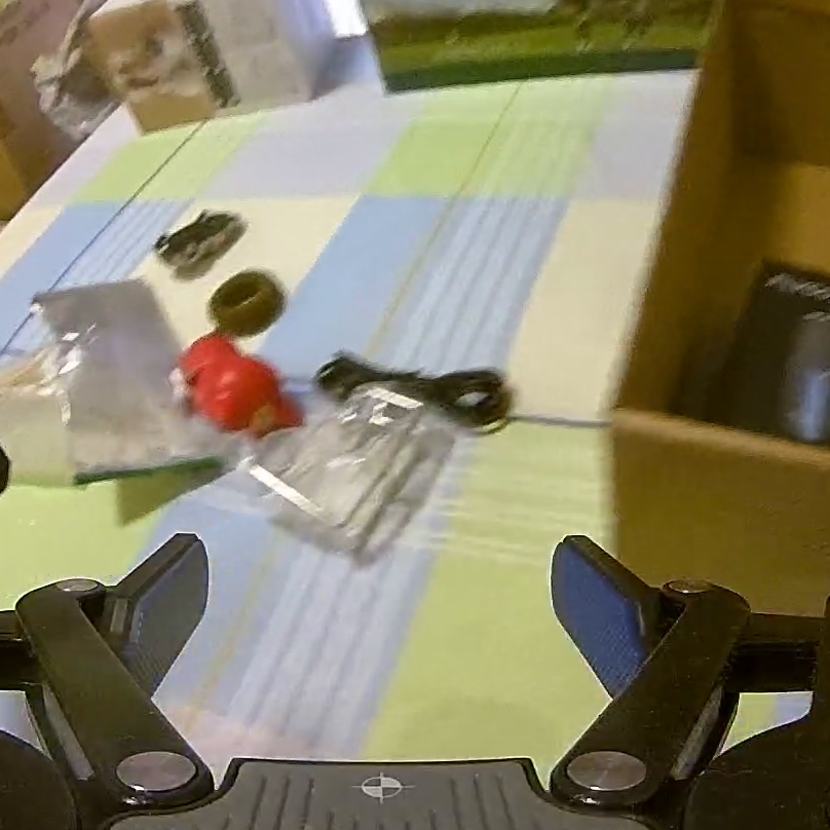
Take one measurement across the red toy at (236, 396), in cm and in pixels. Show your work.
Actual size ~ 4.0 cm
Endpoints: (216, 426), (261, 360)
Size in the image = sqrt((261 - 216)**2 + (426 - 360)**2) = 80 px
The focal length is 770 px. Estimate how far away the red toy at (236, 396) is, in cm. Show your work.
Distance from the camera = focal length * actual size / size in the image = 770 * 4.0 / 80 = 38.5 cm
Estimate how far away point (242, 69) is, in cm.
63.2
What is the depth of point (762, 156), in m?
0.442
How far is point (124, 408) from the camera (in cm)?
38.4
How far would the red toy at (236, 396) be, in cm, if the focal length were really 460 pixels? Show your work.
Distance from the camera = focal length * actual size / size in the image = 460 * 4.0 / 80 = 23.0 cm
